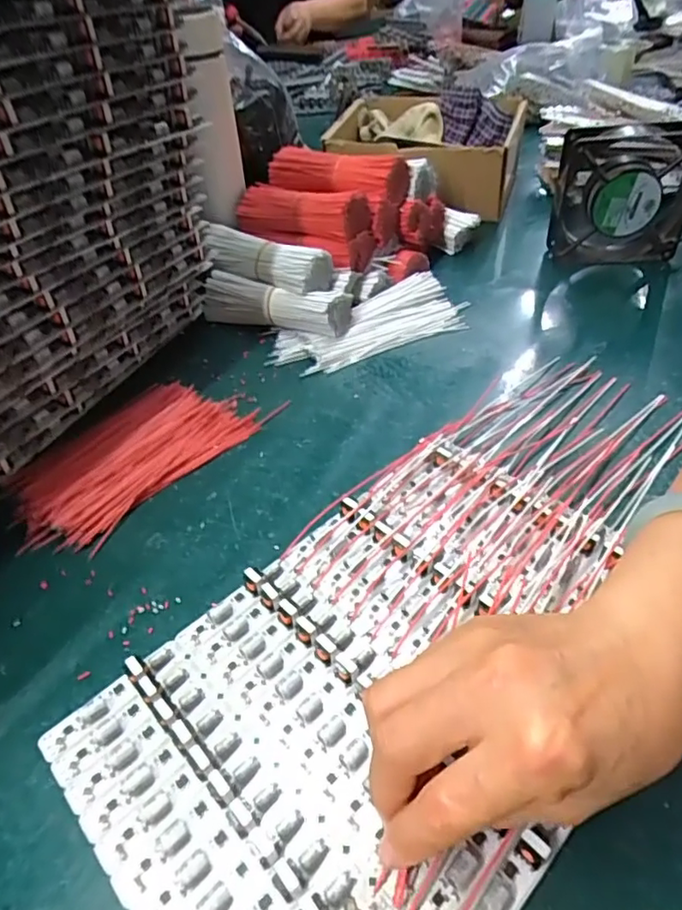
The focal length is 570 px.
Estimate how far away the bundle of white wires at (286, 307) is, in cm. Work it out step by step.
Edges: (205, 293), (350, 321)
Physical size ≈ 13.7 cm
Size in pixels = √((350 − 205)² + (321 − 293)²) = 148 px
Distance = focal length × physical size / size in pixels = 570 × 13.7 / 148 = 52.8 cm
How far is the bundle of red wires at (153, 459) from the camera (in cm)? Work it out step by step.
Edges: (23, 549), (287, 404)
Physical size ≈ 21.8 cm
Size in pixels = √((287 − 23)² + (549 − 404)²) = 301 px
Distance = focal length × physical size / size in pixels = 570 × 21.8 / 301 = 41.3 cm
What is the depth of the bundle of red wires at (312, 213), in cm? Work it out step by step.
Edges: (237, 207), (372, 218)
Physical size ≈ 13.0 cm
Size in pixels = √((372 − 237)² + (218 − 207)²) = 135 px
Distance = focal length × physical size / size in pixels = 570 × 13.0 / 135 = 54.9 cm
